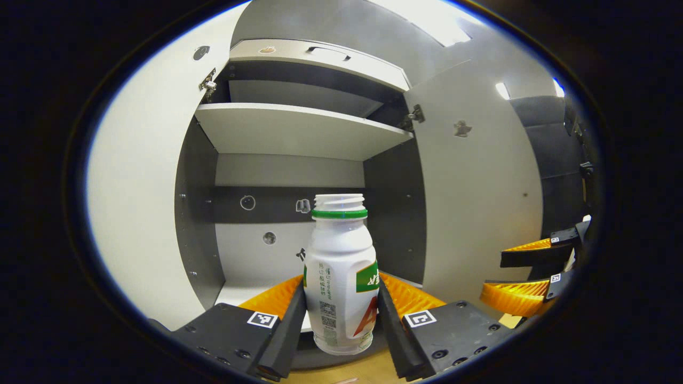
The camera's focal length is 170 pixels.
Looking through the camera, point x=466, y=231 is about 10in away.
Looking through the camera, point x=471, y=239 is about 10in away.
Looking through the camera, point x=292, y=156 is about 20in away.
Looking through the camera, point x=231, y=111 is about 9in away.
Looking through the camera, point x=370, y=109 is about 20in away.
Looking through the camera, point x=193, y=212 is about 9in away.
